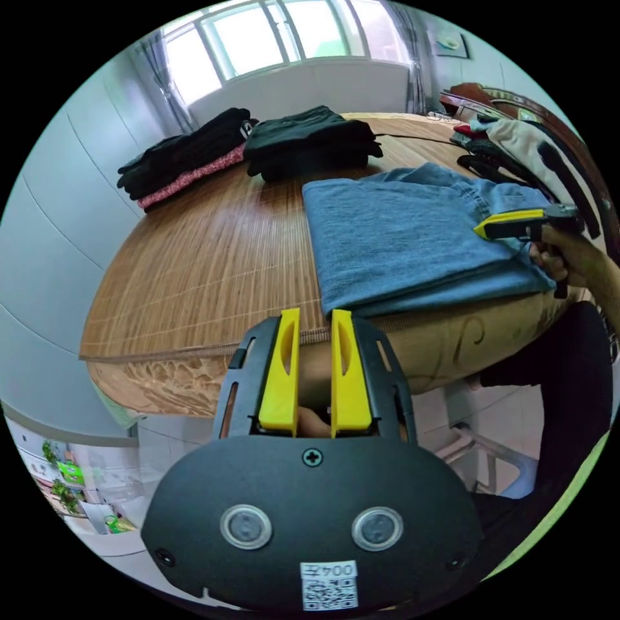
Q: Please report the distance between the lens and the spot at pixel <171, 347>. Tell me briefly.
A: That's 27.6 centimeters.
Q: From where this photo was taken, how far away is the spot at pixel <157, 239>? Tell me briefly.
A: I'd estimate 51.6 centimeters.
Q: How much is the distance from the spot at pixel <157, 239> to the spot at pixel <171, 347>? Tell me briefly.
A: ~54.5 centimeters
